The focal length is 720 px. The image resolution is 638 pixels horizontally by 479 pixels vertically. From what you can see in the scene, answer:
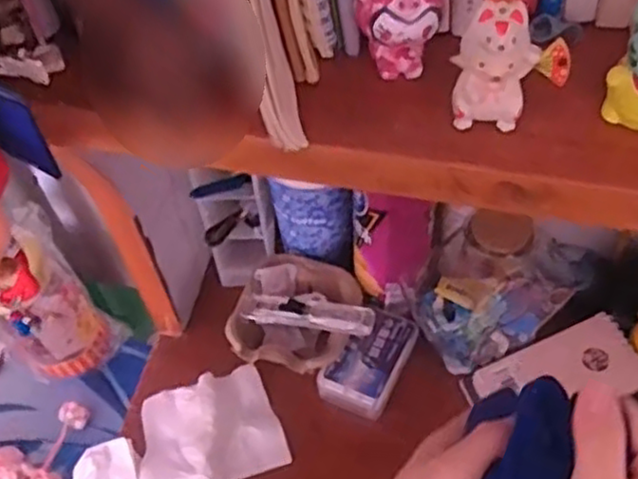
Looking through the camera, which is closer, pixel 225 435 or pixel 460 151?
pixel 460 151

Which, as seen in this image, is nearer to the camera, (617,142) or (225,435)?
(617,142)

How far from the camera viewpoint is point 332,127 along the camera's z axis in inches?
12.86

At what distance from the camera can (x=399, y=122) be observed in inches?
12.92

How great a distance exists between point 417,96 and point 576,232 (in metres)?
0.397

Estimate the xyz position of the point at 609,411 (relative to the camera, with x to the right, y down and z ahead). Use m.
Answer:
(0.120, 0.070, 0.282)

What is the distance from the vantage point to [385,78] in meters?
0.335

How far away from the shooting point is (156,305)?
639 mm

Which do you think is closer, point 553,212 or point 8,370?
point 553,212

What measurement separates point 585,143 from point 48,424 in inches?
22.75

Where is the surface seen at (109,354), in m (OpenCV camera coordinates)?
(-0.210, 0.117, 0.738)

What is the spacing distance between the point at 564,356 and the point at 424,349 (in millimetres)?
122

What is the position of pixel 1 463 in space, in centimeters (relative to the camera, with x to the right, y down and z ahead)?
(-29.0, 20.6, 66.8)

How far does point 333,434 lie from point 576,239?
0.298 meters

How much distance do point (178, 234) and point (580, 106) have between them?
40.3 centimetres

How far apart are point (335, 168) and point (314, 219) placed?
0.308 metres

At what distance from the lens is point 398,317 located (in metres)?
0.634

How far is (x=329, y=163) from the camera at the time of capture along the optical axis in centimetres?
31.5

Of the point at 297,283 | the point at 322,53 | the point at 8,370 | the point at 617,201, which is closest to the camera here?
the point at 617,201

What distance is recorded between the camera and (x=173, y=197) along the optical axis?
616 mm

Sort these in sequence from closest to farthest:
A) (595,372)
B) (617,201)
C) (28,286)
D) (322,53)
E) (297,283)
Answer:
(617,201) < (322,53) < (28,286) < (595,372) < (297,283)

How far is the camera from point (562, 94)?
0.327 meters

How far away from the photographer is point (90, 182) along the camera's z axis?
523 millimetres
